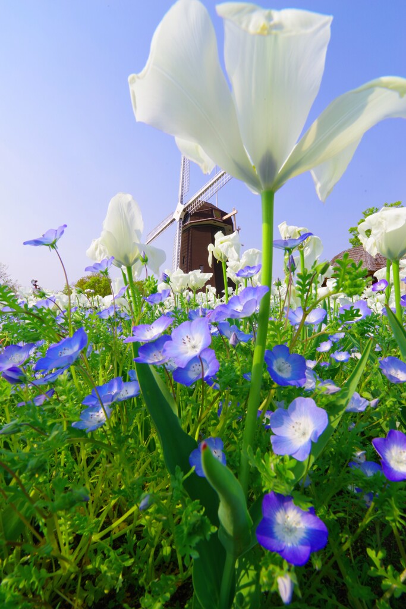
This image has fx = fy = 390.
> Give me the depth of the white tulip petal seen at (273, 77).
about 19.4 centimetres
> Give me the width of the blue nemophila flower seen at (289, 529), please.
about 3.0 centimetres
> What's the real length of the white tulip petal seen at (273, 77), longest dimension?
about 8.6 centimetres
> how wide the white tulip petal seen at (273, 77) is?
about 4.5 centimetres
